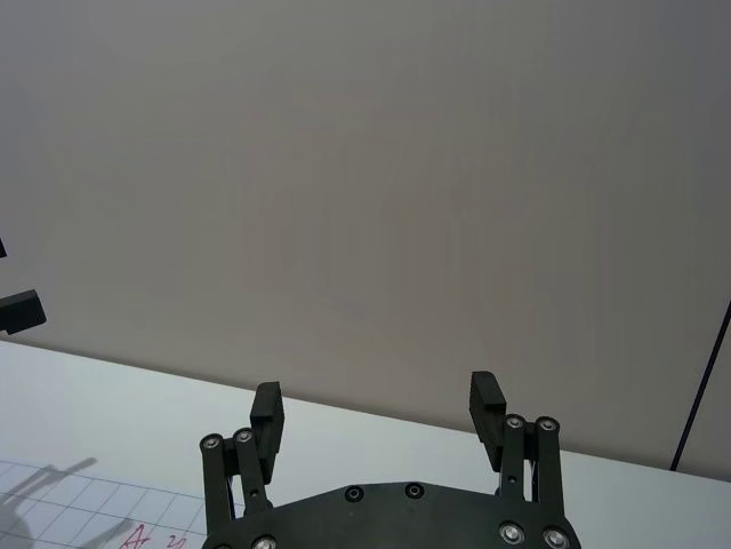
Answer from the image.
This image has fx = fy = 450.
> How far is the spot at (473, 130) from me, looking through this camera? Answer in a sentence.
The spot at (473, 130) sits about 323 mm away.
> Of the spot at (567, 430) and the spot at (535, 119), which one is farther from the camera? Answer in a sentence.
The spot at (567, 430) is further away.
> How much distance separates the camera from the spot at (139, 16)? Tell me briefly.
Looks like 357 mm.
> Order the spot at (115, 371) and the spot at (61, 62) by distance to the camera: which is closest? Tell me briefly.
the spot at (61, 62)
> From this vantage point, how far off is the spot at (439, 381)? Tell me briefly.
416 mm from the camera.
